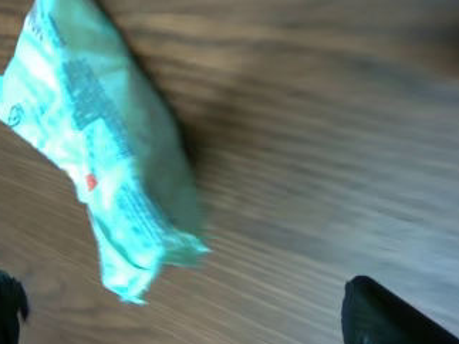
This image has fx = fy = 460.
### is the gripper right of the pocket tissue pack located at (74, 97)
yes

### How much approach distance remains between the fingertips and the pocket tissue pack located at (74, 97) in millimetres?
75mm

### Report the pocket tissue pack located at (74, 97)'s offset above or below the gripper's aim line in the gripper's frame. Report lengths in millimetres.
up 16mm

